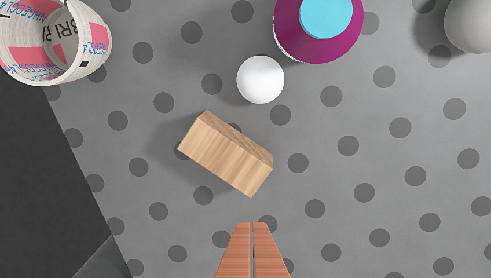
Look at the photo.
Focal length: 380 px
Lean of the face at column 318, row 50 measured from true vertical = 34°
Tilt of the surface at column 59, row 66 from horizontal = 78°
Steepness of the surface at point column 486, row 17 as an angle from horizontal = 23°
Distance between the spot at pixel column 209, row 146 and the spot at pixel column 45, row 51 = 17.9 centimetres
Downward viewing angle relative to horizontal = 77°
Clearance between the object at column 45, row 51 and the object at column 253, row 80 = 11.8 centimetres
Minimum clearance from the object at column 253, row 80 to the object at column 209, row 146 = 3.3 centimetres
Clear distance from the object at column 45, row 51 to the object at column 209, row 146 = 9.8 centimetres
